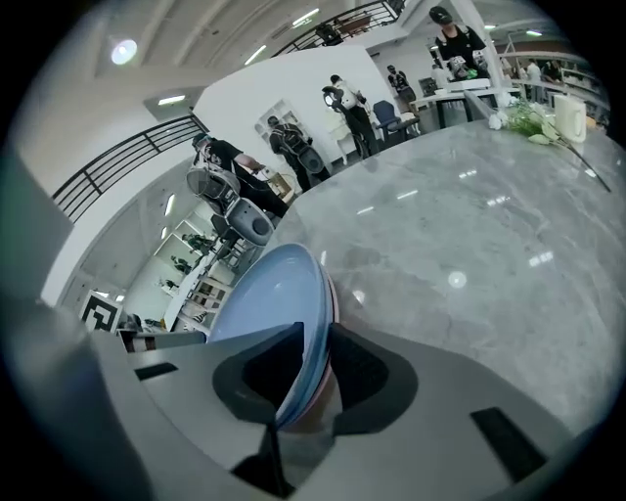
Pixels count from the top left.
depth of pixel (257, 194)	116.3 centimetres.
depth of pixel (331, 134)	248.2 centimetres.
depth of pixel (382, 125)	112.8 centimetres.
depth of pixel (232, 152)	94.9 centimetres.
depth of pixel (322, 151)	284.8 centimetres.
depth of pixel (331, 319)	10.1 centimetres.
